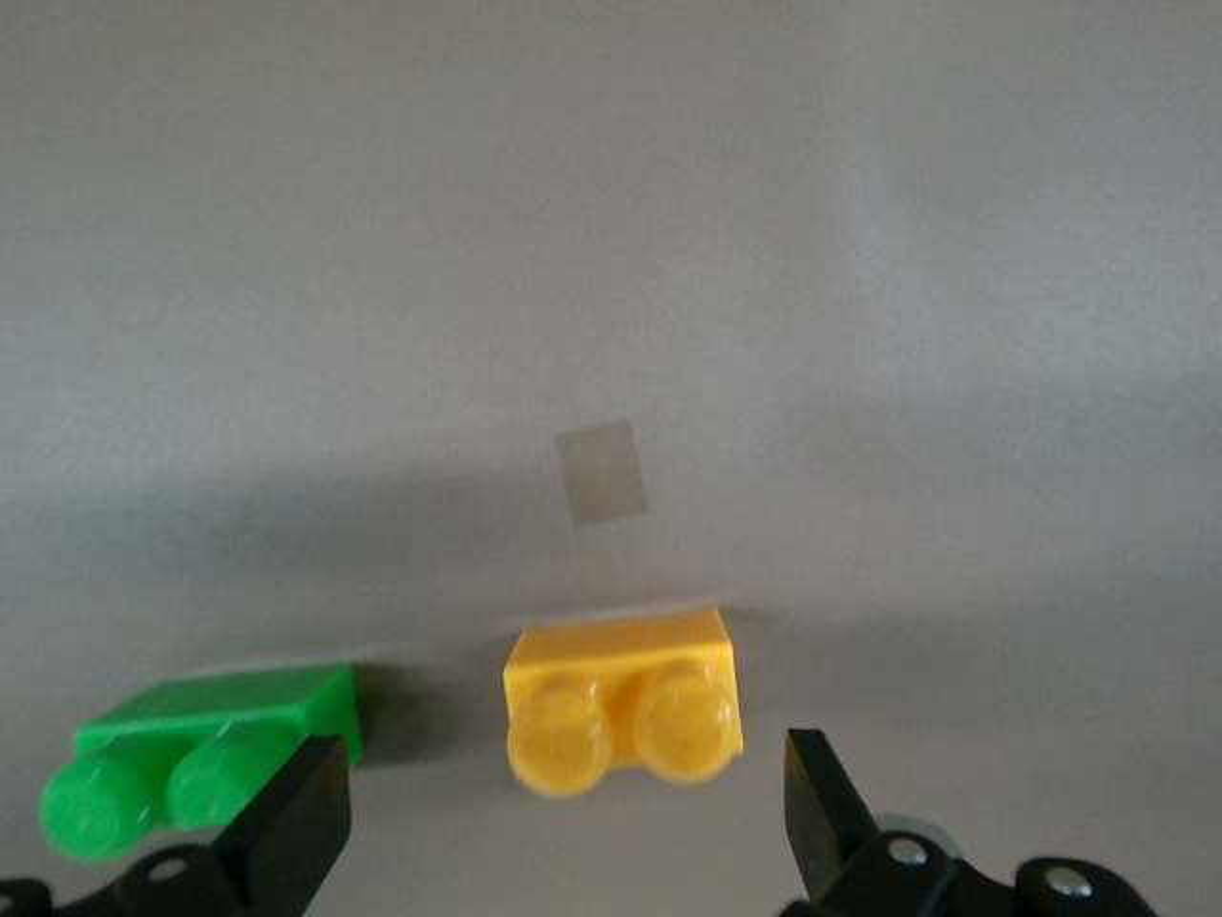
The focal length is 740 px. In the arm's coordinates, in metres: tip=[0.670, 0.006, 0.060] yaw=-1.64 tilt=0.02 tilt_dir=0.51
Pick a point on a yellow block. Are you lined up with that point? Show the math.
Yellow block: pixel (621, 703)
Going straight down, the gripper lands at: (576, 712)
Error right in the picture ≈ 0.011 m
Error up in the picture ≈ -0.003 m
Picture right, in the arm's axes = (cos(yaw), sin(yaw)) = (cos(-1.64), sin(-1.64)) = (-0.069, -0.998)
Picture up, in the arm's axes = (-sin(yaw), cos(yaw)) = (0.998, -0.069)
Move = error right × picture right + error up × picture up = 0.011 × (-0.069, -0.998) + (-0.003) × (0.998, -0.069) = (-0.004, -0.011) m
New position = tip + move = (0.670, 0.006) + (-0.004, -0.011) = (0.666, -0.005) m
Length of the move = √((-0.004)² + (-0.011)²) = 0.012 m
Lined up (within 0.02 m)? 0.012 < 0.02, so yes
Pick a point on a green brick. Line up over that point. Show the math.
Green brick: pixel (201, 751)
Going straight down, the gripper lands at: (576, 712)
Error right in the picture ≈ -0.095 m
Error up in the picture ≈ -0.010 m
Picture right, in the arm's axes = (cos(yaw), sin(yaw)) = (cos(-1.64), sin(-1.64)) = (-0.069, -0.998)
Picture up, in the arm's axes = (-sin(yaw), cos(yaw)) = (0.998, -0.069)
Move = error right × picture right + error up × picture up = -0.095 × (-0.069, -0.998) + (-0.010) × (0.998, -0.069) = (-0.003, 0.096) m
New position = tip + move = (0.670, 0.006) + (-0.003, 0.096) = (0.667, 0.102) m
Length of the move = √((-0.003)² + 0.096²) = 0.096 m
Lined up to begin with (within 0.02 m)? 0.096 ≥ 0.02, so no
